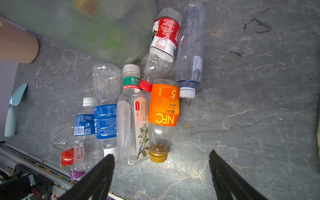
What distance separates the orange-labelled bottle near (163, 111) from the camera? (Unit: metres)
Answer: roughly 0.219 m
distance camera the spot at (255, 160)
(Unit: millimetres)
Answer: roughly 212 mm
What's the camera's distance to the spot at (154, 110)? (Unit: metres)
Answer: roughly 0.226 m
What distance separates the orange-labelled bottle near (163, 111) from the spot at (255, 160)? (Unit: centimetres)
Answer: roughly 19.4 cm
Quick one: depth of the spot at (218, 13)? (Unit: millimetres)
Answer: roughly 262 mm
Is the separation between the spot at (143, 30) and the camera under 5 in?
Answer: no
